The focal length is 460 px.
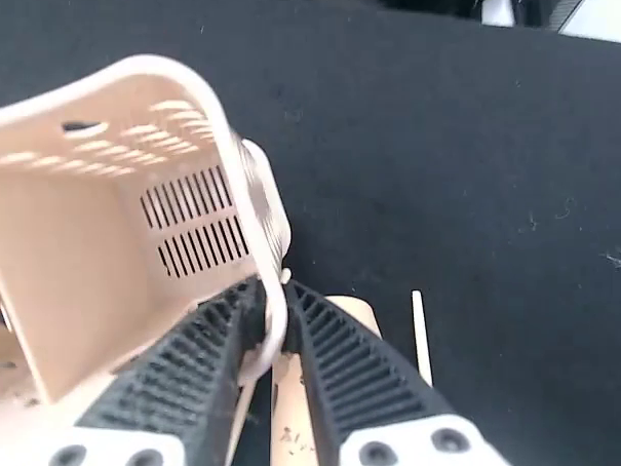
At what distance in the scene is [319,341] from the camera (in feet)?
0.354

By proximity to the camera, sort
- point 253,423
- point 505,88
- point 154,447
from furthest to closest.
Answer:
point 505,88 → point 253,423 → point 154,447

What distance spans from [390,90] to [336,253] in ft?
0.416

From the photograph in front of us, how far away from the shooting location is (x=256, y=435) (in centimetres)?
25.1

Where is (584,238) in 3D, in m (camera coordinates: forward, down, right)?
(0.288, 0.003, 0.168)

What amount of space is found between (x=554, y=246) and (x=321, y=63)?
0.654 feet

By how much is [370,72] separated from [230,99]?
0.333ft

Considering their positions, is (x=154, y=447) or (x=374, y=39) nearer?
(x=154, y=447)

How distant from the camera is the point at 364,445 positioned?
0.078 m

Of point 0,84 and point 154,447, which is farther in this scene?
point 0,84

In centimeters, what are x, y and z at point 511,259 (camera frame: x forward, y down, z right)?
(28.4, 1.6, 12.1)

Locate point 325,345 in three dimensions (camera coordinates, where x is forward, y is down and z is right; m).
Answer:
(0.105, 0.025, 0.003)

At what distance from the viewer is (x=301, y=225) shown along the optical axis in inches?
11.52

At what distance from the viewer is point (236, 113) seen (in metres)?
0.322

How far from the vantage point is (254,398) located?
0.845 feet

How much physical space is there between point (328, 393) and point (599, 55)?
35.6 cm

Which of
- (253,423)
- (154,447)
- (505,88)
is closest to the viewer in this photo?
(154,447)

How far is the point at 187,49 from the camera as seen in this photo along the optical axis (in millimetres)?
344

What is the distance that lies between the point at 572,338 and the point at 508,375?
4.4 centimetres

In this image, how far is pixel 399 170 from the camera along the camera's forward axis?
1.001 ft

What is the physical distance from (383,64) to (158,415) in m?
0.306

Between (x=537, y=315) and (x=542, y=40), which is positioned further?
(x=542, y=40)

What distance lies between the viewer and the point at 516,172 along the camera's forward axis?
0.304 metres
